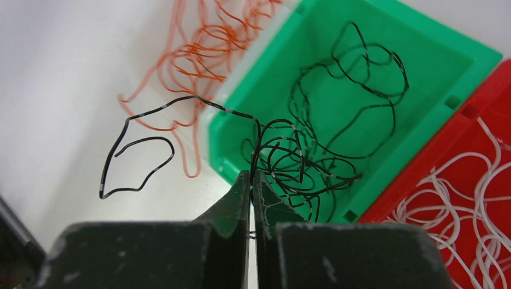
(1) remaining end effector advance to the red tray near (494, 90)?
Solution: Roughly 1.2 in ahead of the tips.
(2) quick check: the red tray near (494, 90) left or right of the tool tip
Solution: I'm going with right.
